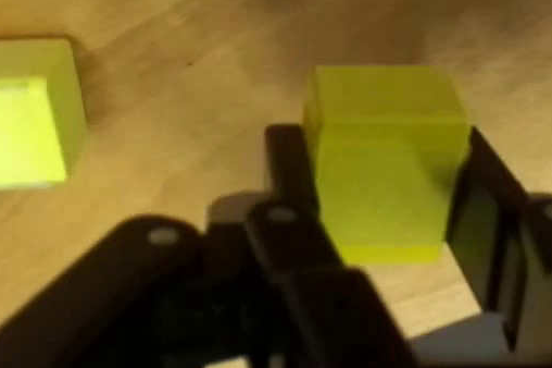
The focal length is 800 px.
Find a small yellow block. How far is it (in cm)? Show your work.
Location: (389, 180)
Edges: (387, 65), (387, 265)
Size in pixels = 265 − 65 = 200 px
Physical size ≈ 4.1 cm
Distance = focal length × physical size / size in pixels = 800 × 4.1 / 200 = 16.4 cm
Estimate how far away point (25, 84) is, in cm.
16.6
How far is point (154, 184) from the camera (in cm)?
22.2
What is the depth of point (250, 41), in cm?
19.4
